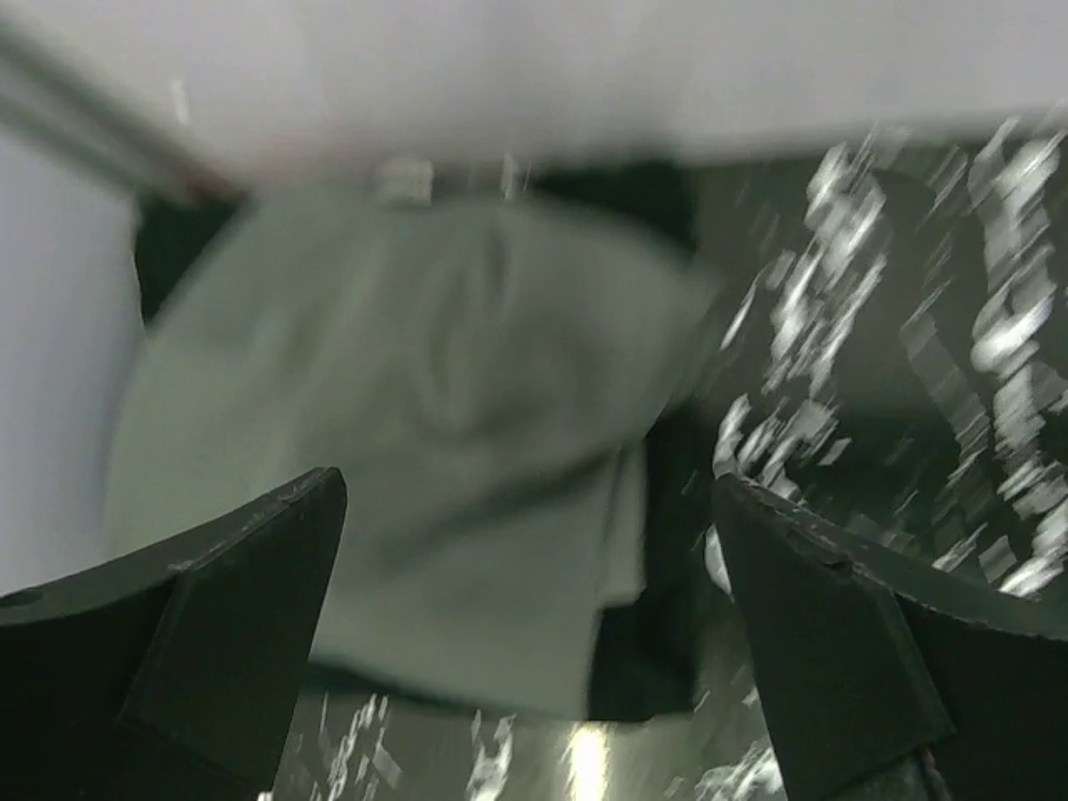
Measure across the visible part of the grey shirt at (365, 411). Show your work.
True span ≈ 20.5 cm
Endpoints: (143, 344), (640, 494)
Apparent span = √((640 − 143)² + (494 − 344)²) = 519 px
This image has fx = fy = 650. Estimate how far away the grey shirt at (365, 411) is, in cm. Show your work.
Distance = focal length × true span / apparent span = 650 × 20.5 / 519 = 25.7 cm
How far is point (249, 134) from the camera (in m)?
0.316
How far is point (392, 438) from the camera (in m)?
0.236
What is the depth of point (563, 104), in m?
0.292
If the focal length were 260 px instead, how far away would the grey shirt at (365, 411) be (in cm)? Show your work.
Distance = focal length × true span / apparent span = 260 × 20.5 / 519 = 10.3 cm
